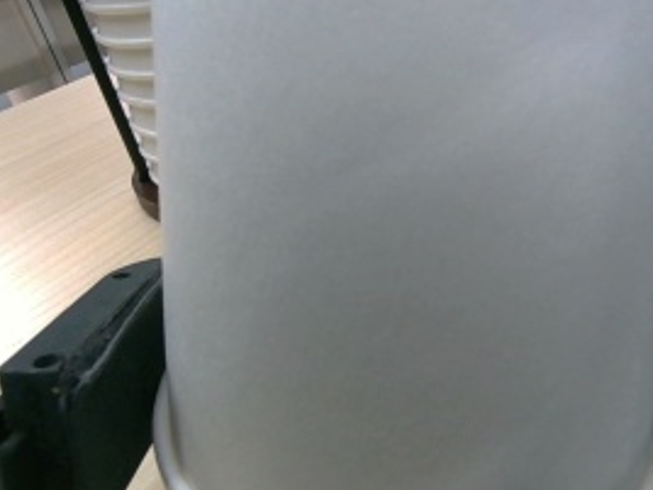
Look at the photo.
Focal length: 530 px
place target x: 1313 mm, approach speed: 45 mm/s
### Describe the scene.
A plain white, cup-like object fills most of the view, with a dark gripper finger beside it at the lower left. Behind it, a stack of ridged white items stands in a dark holder on a light wood-look surface.

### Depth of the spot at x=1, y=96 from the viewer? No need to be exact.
153 cm

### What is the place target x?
The place target x is 1313 mm.

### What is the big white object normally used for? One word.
Drinking

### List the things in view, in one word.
Cups

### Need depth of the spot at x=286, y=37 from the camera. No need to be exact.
5 cm

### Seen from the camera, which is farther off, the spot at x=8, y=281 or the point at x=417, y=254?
the spot at x=8, y=281

